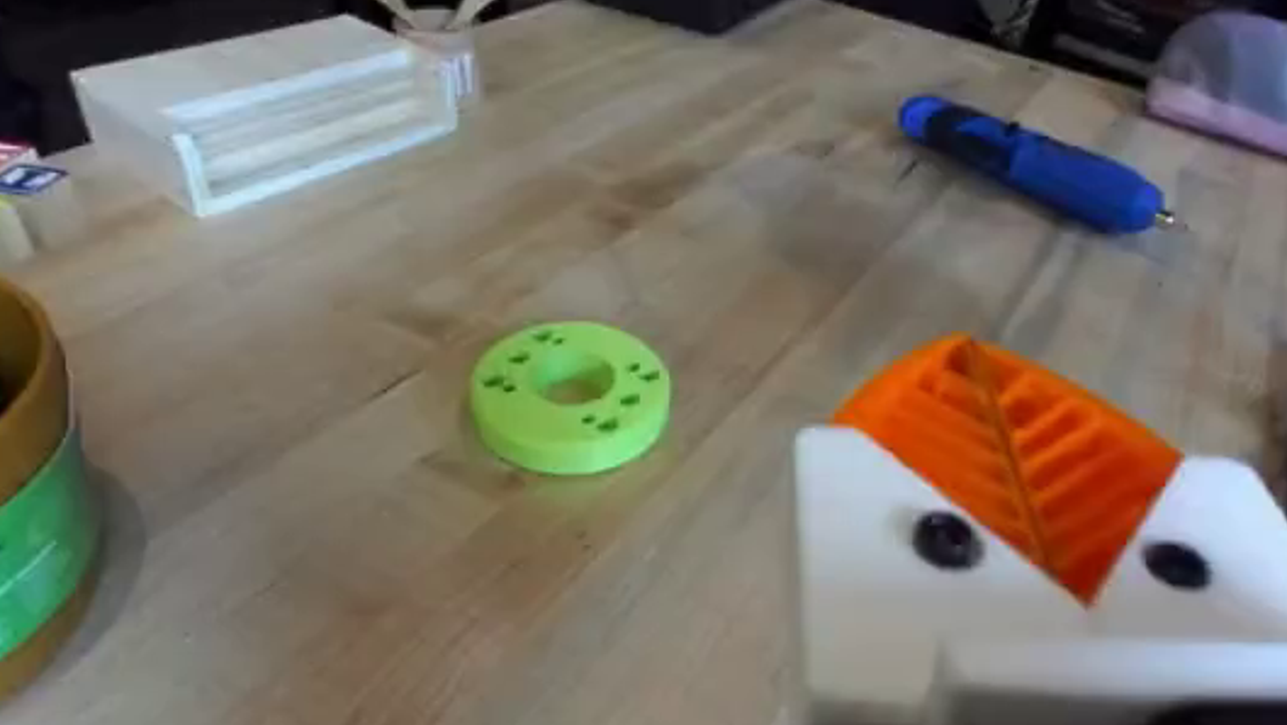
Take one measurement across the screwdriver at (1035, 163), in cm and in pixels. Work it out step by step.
Real size ≈ 4.6 cm
Edge pixels: (1021, 198), (1047, 137)
Size in the image = sqrt((1047 - 1021)^2 + (198 - 137)^2) = 66 px
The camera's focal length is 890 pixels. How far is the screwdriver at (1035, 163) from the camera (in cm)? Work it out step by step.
Depth = focal length * real size / size in the image = 890 * 4.6 / 66 = 62.0 cm
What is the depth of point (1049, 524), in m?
0.118
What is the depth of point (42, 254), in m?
0.475
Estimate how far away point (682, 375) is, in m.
0.452
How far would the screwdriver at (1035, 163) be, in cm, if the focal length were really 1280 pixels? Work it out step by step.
Depth = focal length * real size / size in the image = 1280 * 4.6 / 66 = 89.2 cm
